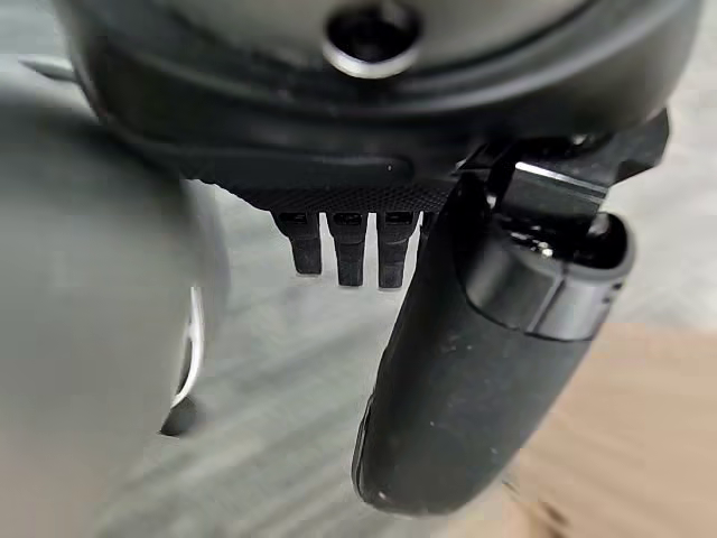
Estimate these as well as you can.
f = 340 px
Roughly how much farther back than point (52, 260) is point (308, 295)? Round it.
47 centimetres.

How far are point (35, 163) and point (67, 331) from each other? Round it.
3 centimetres.

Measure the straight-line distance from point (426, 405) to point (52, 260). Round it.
8 centimetres.

